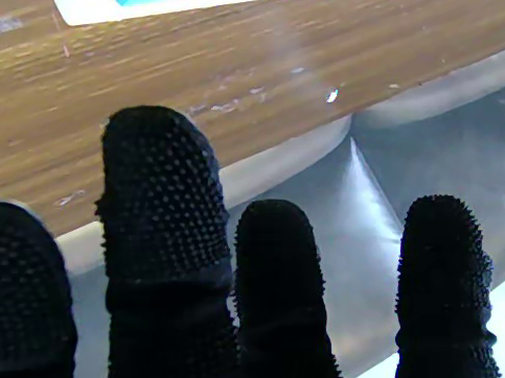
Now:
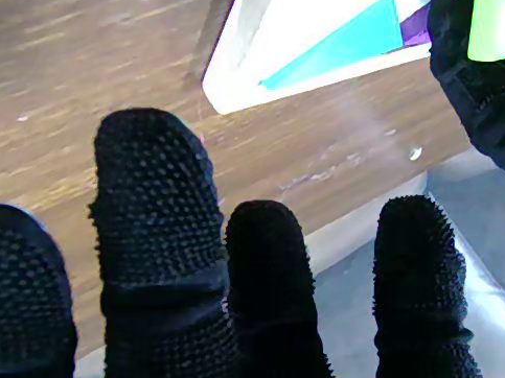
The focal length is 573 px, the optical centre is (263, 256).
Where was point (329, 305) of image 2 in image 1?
hidden
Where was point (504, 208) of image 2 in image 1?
[418, 160]
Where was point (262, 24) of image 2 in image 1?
out of view
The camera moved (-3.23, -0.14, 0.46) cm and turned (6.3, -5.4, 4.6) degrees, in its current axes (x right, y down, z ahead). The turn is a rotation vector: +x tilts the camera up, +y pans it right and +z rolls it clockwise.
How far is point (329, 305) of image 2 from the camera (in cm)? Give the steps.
Same point in image 1: hidden, so can't triangulate
Depth by eye ≈ 48.9 cm
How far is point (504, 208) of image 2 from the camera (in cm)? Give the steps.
Same point in image 1: (418, 160)
Lens distortion: small
Corrected for the turn = (418, 160) rotated by (-6.3, 5.4, -4.6) degrees = (469, 207)
Parallax in x = 469 - 504 = -35 px
Pixels from centre = 469 - 263 = 206 px
Depth = (focal length × move right - pixels from centre × move ahead) / parallax = (573 × (-3.23) - 206 × 0.46) / (-35) = (-1850.79 - 94.76) / (-35) = -1945.55 / (-35) = 55.6 cm
